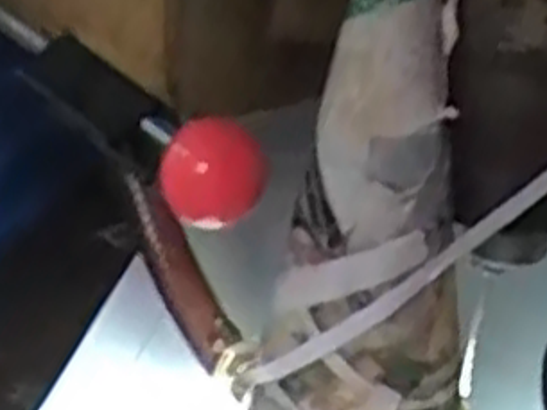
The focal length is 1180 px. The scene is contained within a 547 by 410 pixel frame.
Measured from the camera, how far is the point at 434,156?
297 millimetres

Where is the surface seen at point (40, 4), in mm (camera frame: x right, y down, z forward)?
(-85, -73, 430)

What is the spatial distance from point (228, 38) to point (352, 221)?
8.3cm

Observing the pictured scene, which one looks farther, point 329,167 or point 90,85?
point 90,85

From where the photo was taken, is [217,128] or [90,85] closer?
[217,128]

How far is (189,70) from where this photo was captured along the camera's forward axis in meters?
0.371

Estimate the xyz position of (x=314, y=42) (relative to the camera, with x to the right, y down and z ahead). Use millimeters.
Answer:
(11, -44, 324)

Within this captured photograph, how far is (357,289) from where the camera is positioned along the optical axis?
0.307 metres

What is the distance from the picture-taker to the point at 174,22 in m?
0.366

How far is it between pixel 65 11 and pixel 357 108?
0.163 meters

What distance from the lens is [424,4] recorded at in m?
0.285

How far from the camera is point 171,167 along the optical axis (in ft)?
0.995

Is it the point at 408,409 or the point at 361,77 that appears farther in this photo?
the point at 408,409

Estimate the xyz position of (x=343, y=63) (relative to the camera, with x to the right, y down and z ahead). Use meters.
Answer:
(0.017, -0.035, 0.295)

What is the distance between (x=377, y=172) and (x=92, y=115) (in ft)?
0.274

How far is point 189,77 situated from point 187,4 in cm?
2.3

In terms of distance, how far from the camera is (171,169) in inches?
11.94

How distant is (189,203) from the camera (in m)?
0.300

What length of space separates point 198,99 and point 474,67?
108 millimetres

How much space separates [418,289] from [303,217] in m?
0.035

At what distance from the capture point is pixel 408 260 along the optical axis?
1.006 ft
